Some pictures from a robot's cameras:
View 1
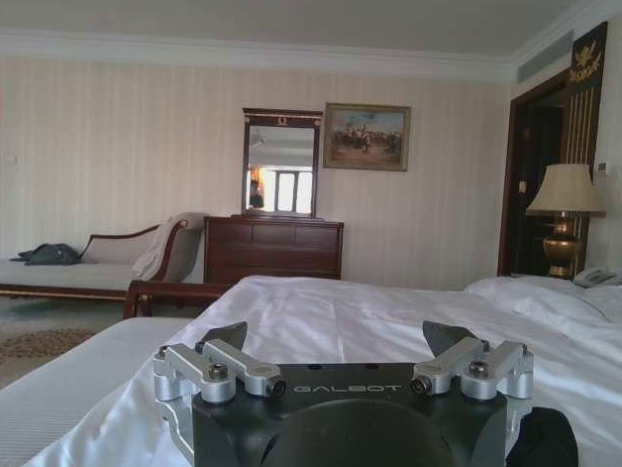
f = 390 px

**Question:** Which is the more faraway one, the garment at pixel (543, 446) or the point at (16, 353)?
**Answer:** The point at (16, 353)

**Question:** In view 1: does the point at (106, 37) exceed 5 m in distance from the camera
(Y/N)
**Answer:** N

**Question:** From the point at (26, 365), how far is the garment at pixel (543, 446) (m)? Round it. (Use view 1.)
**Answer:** 2.6 m

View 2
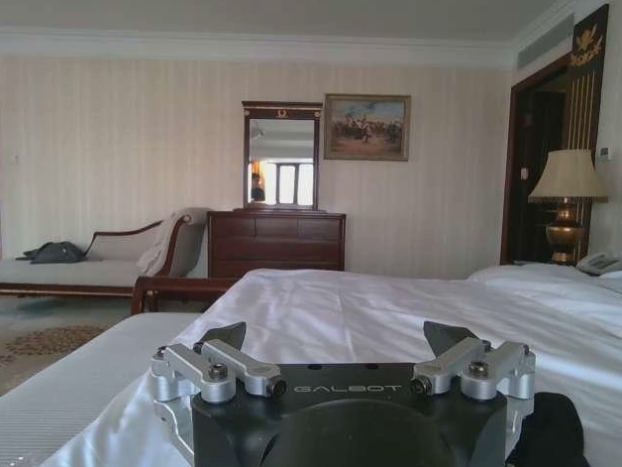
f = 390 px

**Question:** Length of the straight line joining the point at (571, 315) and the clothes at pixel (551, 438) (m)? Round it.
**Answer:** 0.8 m

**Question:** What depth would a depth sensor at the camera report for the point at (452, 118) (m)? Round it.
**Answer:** 3.7 m

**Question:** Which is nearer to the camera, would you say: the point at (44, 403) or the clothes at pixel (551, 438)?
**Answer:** The clothes at pixel (551, 438)

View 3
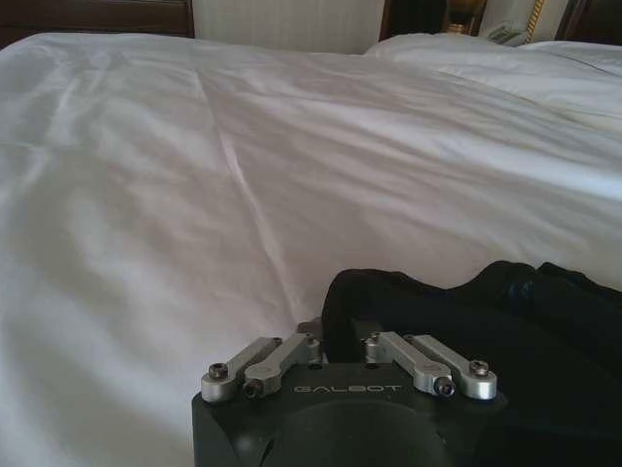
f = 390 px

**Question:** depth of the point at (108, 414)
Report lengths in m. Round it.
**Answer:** 0.2 m

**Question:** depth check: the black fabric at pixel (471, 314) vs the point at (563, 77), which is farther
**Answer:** The point at (563, 77)

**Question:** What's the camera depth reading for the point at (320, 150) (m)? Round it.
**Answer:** 0.5 m

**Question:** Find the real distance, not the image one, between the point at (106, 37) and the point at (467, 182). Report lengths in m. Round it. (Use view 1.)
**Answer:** 3.6 m

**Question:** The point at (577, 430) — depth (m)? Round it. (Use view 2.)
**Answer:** 0.5 m

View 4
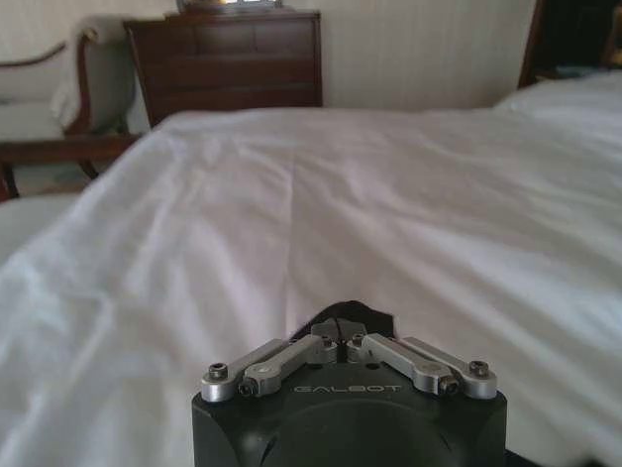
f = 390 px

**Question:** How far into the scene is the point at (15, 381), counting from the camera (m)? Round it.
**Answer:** 0.3 m

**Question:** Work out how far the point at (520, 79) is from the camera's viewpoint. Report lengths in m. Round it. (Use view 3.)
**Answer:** 0.9 m

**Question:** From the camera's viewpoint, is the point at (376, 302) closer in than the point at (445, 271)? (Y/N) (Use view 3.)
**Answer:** Y

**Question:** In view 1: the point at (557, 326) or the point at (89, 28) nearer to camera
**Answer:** The point at (557, 326)

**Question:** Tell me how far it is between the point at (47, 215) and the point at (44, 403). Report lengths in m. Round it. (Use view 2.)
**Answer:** 3.4 m

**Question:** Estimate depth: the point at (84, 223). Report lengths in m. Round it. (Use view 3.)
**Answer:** 0.3 m

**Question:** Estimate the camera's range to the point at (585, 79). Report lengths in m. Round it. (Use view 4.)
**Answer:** 1.2 m

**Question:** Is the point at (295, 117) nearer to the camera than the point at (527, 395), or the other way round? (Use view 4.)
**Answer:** The point at (527, 395)

